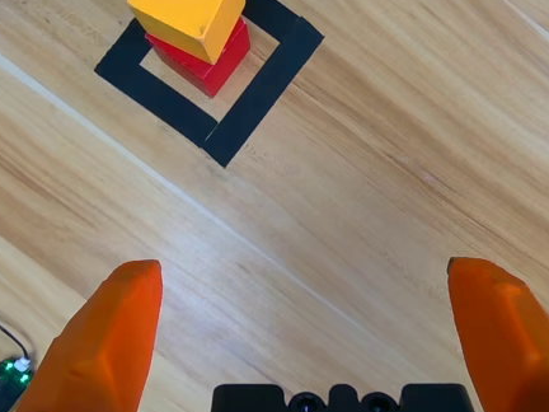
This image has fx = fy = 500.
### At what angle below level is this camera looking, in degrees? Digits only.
88

